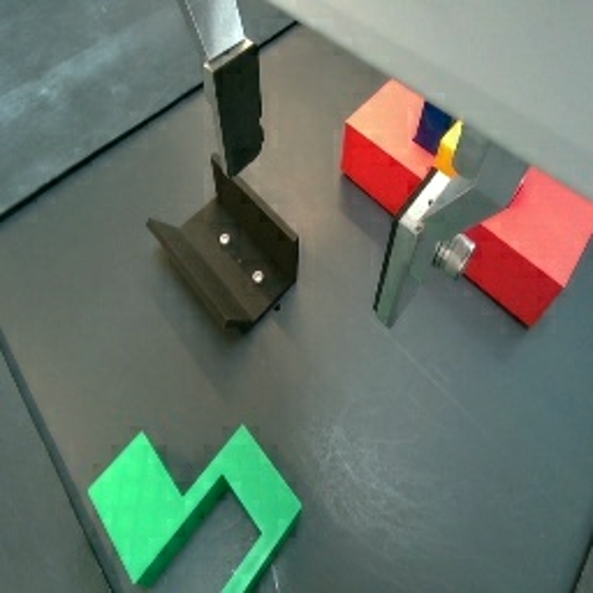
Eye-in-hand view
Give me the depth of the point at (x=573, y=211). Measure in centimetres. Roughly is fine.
around 32 cm
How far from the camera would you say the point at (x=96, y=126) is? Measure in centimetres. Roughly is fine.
around 43 cm
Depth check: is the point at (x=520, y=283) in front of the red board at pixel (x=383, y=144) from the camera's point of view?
yes
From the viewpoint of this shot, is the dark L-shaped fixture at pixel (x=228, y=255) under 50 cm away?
yes
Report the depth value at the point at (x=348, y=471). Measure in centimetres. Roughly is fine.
around 28 cm
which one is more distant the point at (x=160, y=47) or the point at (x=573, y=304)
the point at (x=160, y=47)
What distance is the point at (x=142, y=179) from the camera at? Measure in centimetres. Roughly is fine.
around 42 cm
